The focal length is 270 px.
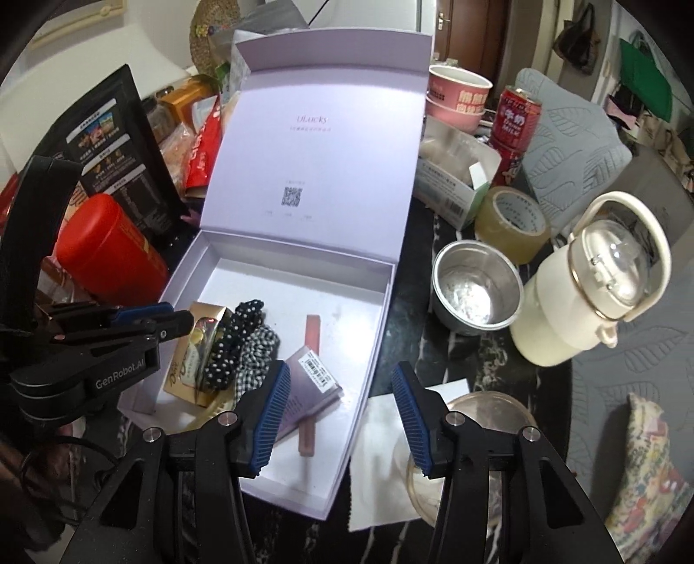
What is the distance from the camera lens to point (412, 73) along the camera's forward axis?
207 mm

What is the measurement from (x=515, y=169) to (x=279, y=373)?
42.1cm

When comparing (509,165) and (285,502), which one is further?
(509,165)

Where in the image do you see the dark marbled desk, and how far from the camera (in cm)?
(417,234), 32.2 cm

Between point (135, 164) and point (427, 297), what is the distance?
38.5 cm

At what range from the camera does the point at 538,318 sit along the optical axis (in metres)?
0.190

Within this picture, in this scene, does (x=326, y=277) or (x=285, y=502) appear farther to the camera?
(x=326, y=277)

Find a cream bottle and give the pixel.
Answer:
[590,286]

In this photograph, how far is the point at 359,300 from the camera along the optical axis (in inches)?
10.94

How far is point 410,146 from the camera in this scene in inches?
8.53

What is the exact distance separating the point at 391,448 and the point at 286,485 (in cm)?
10.1

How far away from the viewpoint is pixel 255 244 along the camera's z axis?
266mm

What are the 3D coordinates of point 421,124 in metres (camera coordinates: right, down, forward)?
(0.077, -0.166, 0.213)

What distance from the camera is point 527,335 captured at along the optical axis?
21.1cm

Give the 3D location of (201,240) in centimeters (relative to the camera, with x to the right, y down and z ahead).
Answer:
(-16.1, -6.4, 27.2)

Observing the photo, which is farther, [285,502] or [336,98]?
[336,98]

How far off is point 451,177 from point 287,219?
196mm

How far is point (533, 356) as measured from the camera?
217 mm

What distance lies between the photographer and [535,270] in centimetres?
29.2

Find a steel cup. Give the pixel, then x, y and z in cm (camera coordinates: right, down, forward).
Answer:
(477, 291), at (15.0, -0.5, 26.8)

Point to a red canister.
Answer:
(109, 252)
